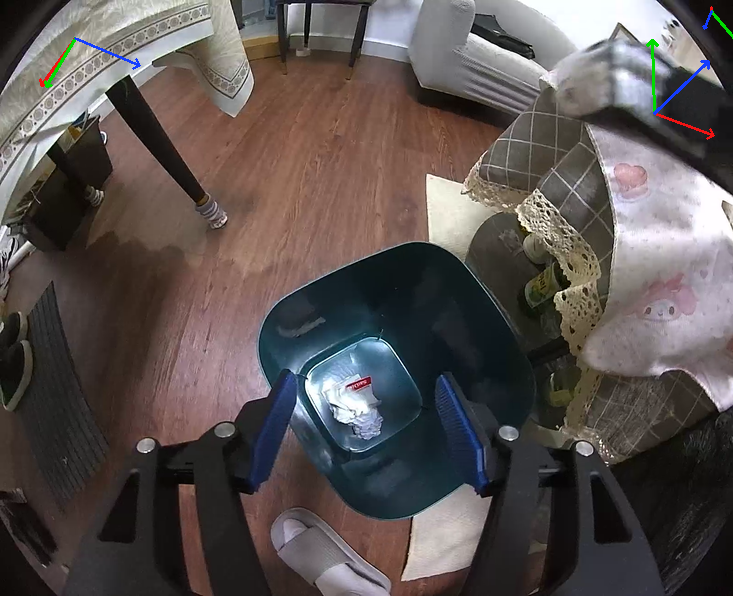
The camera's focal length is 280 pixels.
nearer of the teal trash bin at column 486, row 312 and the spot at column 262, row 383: The teal trash bin at column 486, row 312.
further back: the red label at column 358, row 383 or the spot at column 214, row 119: The spot at column 214, row 119.
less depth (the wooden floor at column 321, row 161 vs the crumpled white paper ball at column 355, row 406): The crumpled white paper ball.
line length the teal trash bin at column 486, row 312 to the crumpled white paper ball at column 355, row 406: 27.8cm.
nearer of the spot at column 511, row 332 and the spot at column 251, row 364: The spot at column 511, row 332.
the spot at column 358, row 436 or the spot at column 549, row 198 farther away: The spot at column 358, row 436.
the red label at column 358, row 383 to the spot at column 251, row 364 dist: 19.8cm.
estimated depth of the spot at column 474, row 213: 69.6cm.
